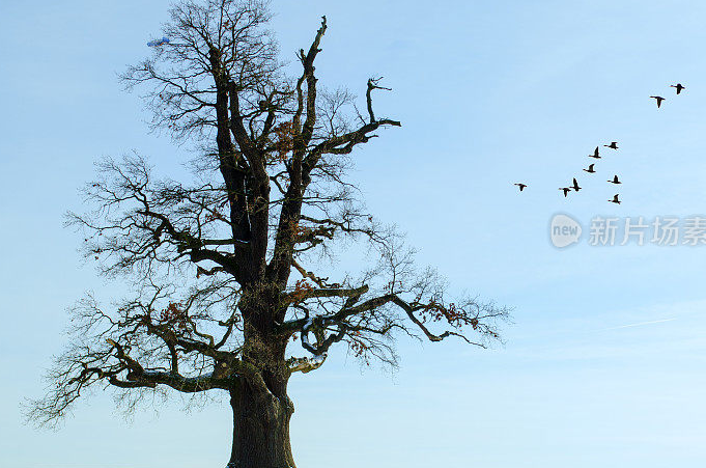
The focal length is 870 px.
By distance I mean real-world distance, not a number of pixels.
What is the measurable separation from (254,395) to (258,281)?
12.5 feet

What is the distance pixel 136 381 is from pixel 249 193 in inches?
295

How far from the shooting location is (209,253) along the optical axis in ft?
101

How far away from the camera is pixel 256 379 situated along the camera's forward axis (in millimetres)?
28649

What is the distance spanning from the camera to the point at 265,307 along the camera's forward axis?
98.3ft

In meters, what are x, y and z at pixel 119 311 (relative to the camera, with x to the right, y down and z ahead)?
(-7.56, 2.52, 28.31)

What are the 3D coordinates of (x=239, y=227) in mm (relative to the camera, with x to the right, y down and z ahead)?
(-4024, -223, 31032)

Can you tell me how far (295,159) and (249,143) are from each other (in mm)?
1898

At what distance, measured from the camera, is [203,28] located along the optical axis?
101 ft

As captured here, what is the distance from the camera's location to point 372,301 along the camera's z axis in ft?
98.4

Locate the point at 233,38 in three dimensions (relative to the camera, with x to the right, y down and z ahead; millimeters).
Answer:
(-4223, -6906, 30835)

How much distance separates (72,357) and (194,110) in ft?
31.3

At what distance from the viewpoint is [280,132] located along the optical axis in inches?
1183

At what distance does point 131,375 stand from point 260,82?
1091cm

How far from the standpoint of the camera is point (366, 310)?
29851 mm

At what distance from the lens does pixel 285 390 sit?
1197 inches

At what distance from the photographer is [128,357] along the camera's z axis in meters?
28.3

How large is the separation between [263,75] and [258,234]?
560 cm
